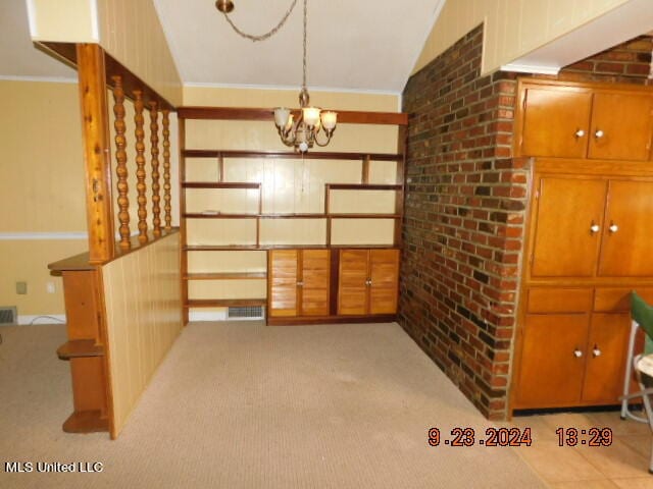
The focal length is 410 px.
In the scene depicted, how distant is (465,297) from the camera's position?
9.59 feet

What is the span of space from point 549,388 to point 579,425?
0.28 metres

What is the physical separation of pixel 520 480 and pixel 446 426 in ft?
1.73

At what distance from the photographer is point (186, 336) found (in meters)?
3.99

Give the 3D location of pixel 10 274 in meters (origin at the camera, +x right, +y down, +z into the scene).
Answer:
(-3.28, 0.31, 4.22)

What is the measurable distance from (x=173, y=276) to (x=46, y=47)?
2187 millimetres

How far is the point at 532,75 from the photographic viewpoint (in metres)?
2.48

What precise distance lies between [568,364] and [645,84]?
6.05 ft

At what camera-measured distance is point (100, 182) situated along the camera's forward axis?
2.25m

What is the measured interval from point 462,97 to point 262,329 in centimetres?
285

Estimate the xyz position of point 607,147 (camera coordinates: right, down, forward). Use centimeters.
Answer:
(177, -61, 255)

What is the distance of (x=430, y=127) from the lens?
3.70 m

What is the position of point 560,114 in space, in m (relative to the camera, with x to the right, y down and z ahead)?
(1.44, -0.80, 2.50)

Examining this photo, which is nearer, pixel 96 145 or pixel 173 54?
pixel 96 145

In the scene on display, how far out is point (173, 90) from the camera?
3887 mm

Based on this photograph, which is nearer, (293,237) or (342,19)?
(342,19)

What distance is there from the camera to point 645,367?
2090 mm

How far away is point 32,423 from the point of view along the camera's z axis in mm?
2523

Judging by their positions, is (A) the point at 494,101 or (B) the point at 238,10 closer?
(A) the point at 494,101

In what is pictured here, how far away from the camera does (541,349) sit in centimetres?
259

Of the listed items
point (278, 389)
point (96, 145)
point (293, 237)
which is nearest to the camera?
point (96, 145)

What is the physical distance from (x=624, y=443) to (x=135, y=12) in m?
4.19

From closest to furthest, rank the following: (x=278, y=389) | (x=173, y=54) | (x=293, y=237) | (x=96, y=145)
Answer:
(x=96, y=145)
(x=278, y=389)
(x=173, y=54)
(x=293, y=237)
